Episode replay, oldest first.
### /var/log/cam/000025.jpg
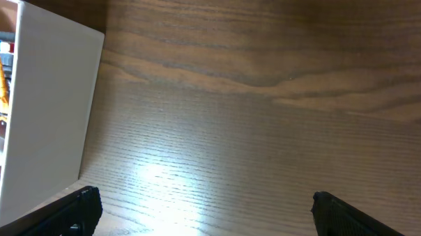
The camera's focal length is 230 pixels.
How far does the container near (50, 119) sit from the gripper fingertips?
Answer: 0.179 m
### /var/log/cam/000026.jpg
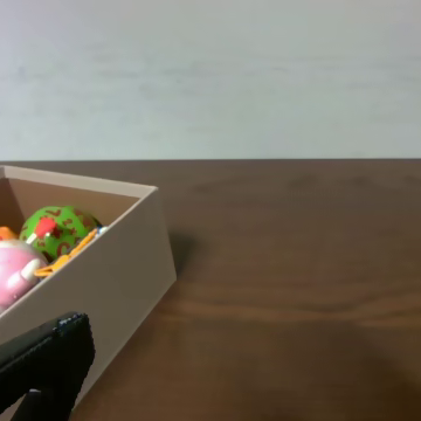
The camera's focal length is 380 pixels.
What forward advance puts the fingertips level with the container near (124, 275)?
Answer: 0.179 m
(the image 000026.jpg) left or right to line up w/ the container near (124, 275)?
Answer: left
